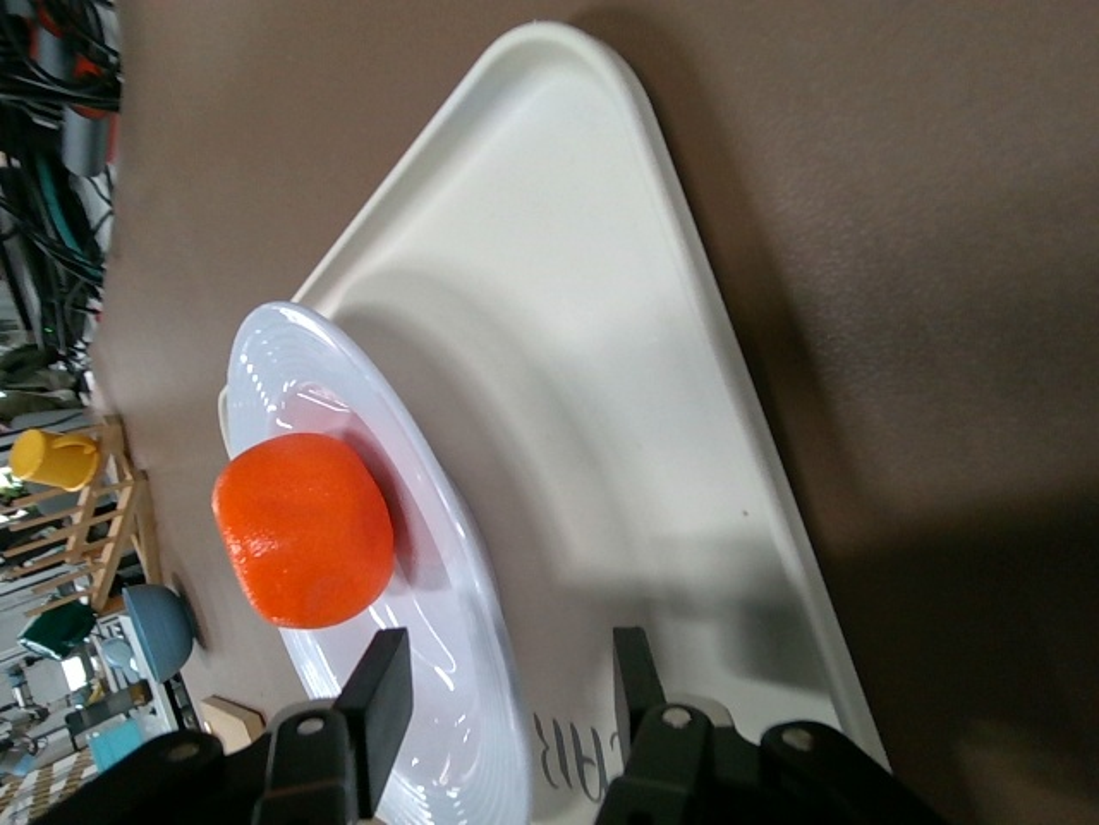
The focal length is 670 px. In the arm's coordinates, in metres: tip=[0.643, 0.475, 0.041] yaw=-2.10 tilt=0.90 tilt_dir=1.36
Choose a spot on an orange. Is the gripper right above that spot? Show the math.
Orange: pixel (299, 506)
Where the gripper would land: (509, 657)
Error right in the picture ~ -0.096 m
Error up in the picture ~ 0.009 m
Picture right, in the arm's axes = (cos(yaw), sin(yaw)) = (cos(-2.10), sin(-2.10)) = (-0.505, -0.863)
Picture up, in the arm's axes = (-sin(yaw), cos(yaw)) = (0.863, -0.505)
Move = error right * picture right + error up * picture up = -0.096 * (-0.505, -0.863) + 0.009 * (0.863, -0.505) = (0.056, 0.078) m
Target = tip + move = (0.643, 0.475) + (0.056, 0.078) = (0.699, 0.553) m
Length of the move = sqrt(0.056**2 + 0.078**2) = 0.096 m
Lined up (within 0.02 m)? 0.096 >= 0.02, so no
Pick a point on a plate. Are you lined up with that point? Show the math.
Plate: pixel (299, 377)
Where the gripper would land: (509, 657)
Error right in the picture ~ -0.127 m
Error up in the picture ~ 0.043 m
Picture right, in the arm's axes = (cos(yaw), sin(yaw)) = (cos(-2.10), sin(-2.10)) = (-0.505, -0.863)
Picture up, in the arm's axes = (-sin(yaw), cos(yaw)) = (0.863, -0.505)
Move = error right * picture right + error up * picture up = -0.127 * (-0.505, -0.863) + 0.043 * (0.863, -0.505) = (0.101, 0.088) m
Target = tip + move = (0.643, 0.475) + (0.101, 0.088) = (0.744, 0.563) m
Length of the move = sqrt(0.101**2 + 0.088**2) = 0.134 m
Lined up (within 0.02 m)? 0.134 >= 0.02, so no
